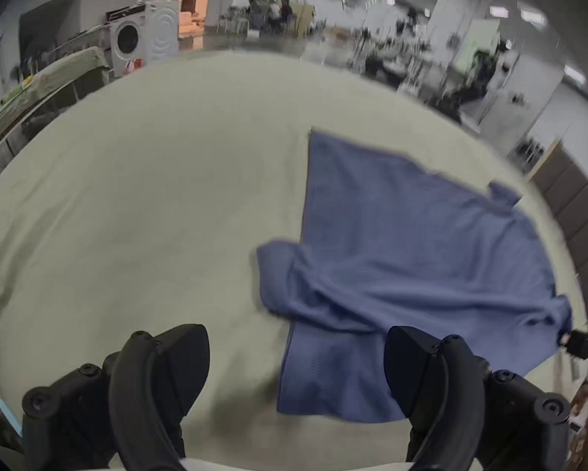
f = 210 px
<question>Figure out the depth difference between the point at (171, 196) and the closer point at (405, 311)
A: 0.08 m
B: 0.03 m
C: 0.05 m</question>
<answer>B</answer>
<question>Is the point at (464, 159) farther from the camera than the point at (368, 324), or is it the other way around?
A: the point at (464, 159)
B: the point at (368, 324)</question>
<answer>A</answer>
<question>How far is the point at (144, 218) from where the picture was taken?
A: 0.34 m
B: 0.16 m</question>
<answer>B</answer>
